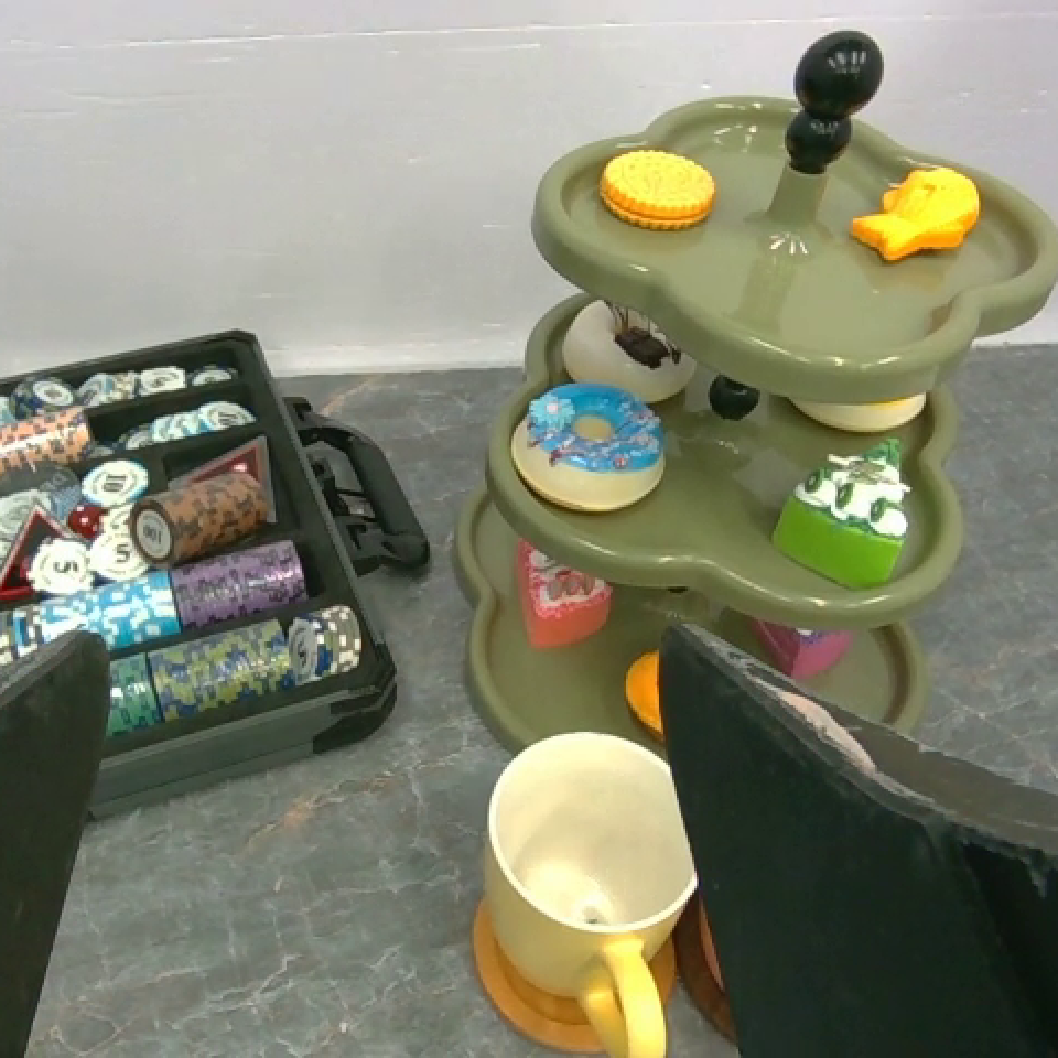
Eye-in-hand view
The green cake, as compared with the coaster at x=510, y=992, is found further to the right in the image.
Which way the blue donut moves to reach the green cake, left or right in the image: right.
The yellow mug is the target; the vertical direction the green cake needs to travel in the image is down.
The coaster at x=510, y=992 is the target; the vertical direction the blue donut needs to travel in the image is down.
